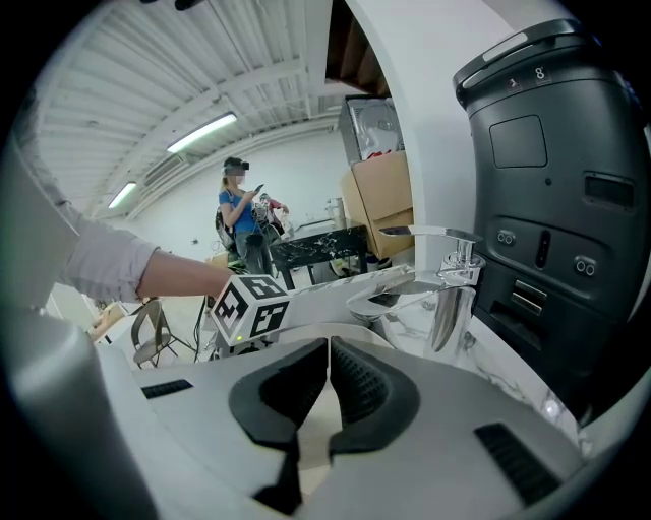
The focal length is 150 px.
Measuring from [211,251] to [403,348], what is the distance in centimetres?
436.9

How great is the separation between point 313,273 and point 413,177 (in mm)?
1419

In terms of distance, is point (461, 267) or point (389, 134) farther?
point (389, 134)

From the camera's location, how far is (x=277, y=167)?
2.782 metres

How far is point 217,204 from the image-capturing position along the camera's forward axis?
9.624 ft

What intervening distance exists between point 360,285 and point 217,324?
29.1 cm

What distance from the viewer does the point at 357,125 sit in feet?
3.743

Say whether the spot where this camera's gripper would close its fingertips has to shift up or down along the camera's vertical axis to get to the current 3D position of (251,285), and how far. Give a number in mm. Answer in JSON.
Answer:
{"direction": "up", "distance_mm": 27}

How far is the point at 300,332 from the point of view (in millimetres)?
369

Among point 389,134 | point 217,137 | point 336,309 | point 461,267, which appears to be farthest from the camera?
point 217,137

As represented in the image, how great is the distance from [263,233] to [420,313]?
4.836 feet

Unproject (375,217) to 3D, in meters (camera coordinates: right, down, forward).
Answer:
(0.208, -0.209, 0.661)

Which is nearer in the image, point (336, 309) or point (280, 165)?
point (336, 309)

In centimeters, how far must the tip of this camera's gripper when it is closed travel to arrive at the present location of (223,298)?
13.5

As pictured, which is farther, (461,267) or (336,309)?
(336,309)

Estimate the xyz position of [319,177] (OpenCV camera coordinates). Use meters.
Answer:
(-0.200, -1.785, 2.899)

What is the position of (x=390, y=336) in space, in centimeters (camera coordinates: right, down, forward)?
(11.5, 13.8, 26.6)

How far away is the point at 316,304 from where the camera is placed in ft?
1.193

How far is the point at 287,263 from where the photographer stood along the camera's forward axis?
82.1cm

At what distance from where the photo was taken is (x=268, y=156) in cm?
269.9

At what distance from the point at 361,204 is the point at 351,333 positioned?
572mm

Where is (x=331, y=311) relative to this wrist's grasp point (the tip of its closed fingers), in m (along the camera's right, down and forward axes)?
(0.010, 0.065, 0.267)

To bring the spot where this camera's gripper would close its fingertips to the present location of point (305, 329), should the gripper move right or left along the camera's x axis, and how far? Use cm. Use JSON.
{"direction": "left", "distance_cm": 5.4}

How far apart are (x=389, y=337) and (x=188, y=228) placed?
472.6cm

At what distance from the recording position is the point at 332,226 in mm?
912

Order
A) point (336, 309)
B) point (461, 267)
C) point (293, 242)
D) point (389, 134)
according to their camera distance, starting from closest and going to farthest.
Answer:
point (461, 267)
point (336, 309)
point (293, 242)
point (389, 134)

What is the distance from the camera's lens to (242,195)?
1.284m
